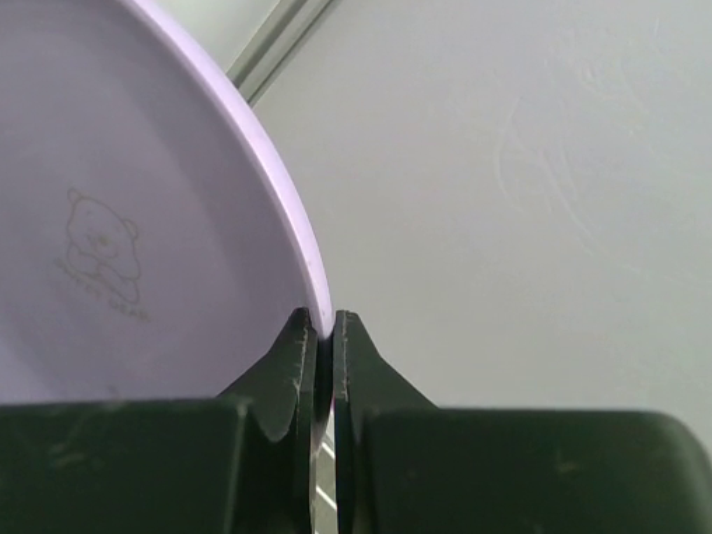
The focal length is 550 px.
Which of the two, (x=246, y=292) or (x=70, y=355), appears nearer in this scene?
(x=246, y=292)

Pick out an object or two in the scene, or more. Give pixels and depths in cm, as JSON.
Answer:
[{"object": "lilac plate", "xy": [70, 229], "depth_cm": 17.6}]

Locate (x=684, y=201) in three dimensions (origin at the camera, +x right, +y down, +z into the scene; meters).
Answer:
(0.238, -0.047, 0.401)

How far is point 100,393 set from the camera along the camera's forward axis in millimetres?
211

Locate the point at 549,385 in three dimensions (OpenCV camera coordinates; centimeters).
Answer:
(17.0, 10.4, 49.1)

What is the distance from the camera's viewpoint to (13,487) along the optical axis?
31 mm

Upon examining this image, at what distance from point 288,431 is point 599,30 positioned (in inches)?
16.26

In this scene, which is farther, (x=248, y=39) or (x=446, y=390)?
(x=446, y=390)

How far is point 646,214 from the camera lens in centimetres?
41.4

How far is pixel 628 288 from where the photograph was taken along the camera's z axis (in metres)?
0.44

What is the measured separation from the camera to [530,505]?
3.2cm

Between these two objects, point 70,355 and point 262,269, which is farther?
point 70,355

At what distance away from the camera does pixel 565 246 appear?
44.8cm

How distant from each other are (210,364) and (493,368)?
0.38 m

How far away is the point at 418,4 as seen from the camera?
17.35 inches

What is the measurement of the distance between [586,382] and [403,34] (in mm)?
333

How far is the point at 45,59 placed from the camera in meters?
0.14
